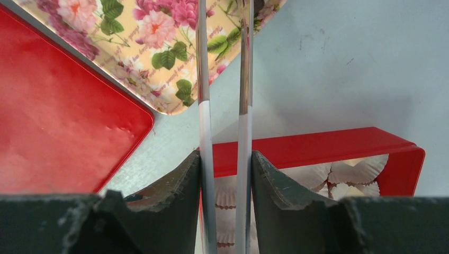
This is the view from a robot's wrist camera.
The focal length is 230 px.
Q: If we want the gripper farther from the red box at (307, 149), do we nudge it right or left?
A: left
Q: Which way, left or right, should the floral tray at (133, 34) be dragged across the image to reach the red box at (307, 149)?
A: right
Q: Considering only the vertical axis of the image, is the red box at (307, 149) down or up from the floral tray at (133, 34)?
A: down
